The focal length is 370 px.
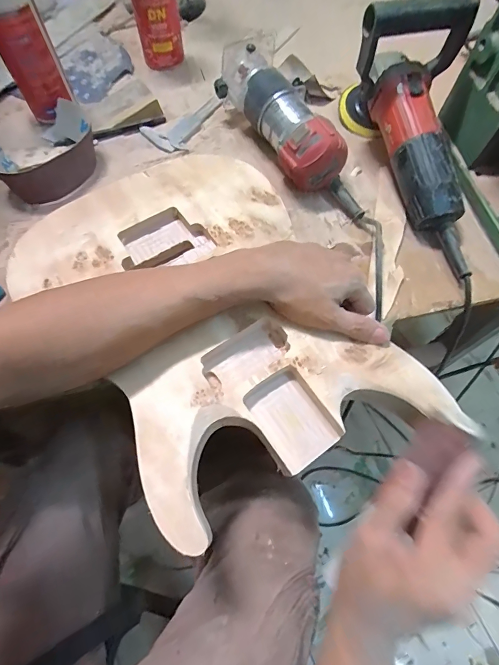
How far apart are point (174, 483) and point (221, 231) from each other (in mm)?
251

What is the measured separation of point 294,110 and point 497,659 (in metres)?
1.197

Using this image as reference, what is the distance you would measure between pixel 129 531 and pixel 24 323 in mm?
811

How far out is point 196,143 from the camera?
517mm

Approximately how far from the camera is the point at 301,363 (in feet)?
1.100

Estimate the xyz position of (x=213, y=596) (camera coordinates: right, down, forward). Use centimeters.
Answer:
(-3.6, 26.5, 37.9)

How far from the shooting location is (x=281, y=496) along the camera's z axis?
16.14 inches

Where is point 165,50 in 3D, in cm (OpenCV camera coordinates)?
(-13.1, -44.5, 56.4)

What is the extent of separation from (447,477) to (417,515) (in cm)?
3.4

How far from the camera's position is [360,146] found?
1.718 ft

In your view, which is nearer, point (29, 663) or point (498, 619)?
point (29, 663)

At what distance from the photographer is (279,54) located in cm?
60.9

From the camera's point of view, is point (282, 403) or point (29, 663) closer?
point (282, 403)

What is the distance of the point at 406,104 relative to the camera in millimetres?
427

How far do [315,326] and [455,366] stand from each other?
95.7 centimetres

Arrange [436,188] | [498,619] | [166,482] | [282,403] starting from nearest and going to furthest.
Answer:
[166,482], [282,403], [436,188], [498,619]

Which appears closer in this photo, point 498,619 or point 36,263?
point 36,263

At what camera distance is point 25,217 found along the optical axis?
0.449 metres

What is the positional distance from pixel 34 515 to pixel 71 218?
1.208ft

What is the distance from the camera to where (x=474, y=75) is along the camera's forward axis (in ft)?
1.437

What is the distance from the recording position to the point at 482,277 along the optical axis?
0.425m

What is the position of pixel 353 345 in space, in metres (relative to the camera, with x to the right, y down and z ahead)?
(0.099, 0.012, 0.346)

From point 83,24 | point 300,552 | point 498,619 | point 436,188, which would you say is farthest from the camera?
point 498,619
